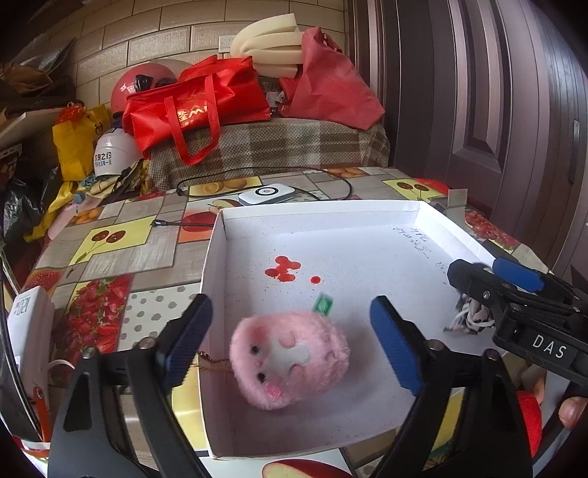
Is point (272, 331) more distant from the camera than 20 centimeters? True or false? False
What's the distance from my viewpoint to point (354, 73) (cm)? Around 52.1 centimeters
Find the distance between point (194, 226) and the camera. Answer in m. Around 0.320 meters
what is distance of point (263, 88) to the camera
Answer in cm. Around 64.7 centimeters
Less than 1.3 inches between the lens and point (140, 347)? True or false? False
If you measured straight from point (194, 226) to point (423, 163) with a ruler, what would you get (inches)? Around 31.8 inches
